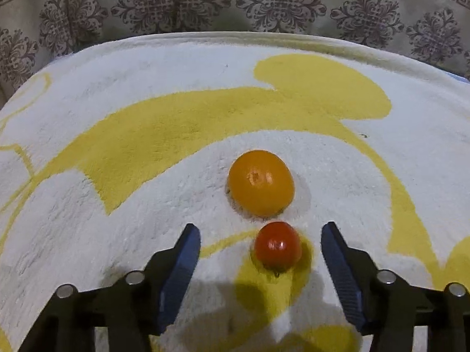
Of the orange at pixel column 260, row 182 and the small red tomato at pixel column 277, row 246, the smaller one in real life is the small red tomato.
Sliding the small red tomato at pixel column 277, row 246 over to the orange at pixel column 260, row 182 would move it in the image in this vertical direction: up.
